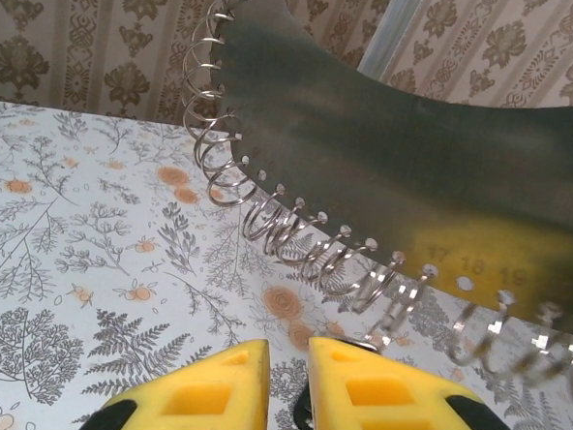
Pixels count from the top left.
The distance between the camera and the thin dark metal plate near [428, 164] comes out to 102 millimetres.
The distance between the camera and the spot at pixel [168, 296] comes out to 322 millimetres.
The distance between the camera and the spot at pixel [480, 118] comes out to 92 millimetres.
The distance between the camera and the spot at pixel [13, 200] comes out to 338 millimetres.
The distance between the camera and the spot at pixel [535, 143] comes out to 86 millimetres.
